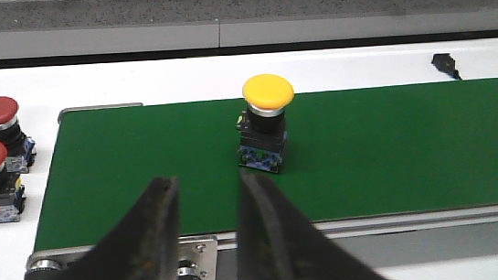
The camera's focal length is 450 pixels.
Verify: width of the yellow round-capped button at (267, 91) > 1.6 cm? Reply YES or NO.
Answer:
YES.
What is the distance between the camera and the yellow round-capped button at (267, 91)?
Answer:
~32.9 cm.
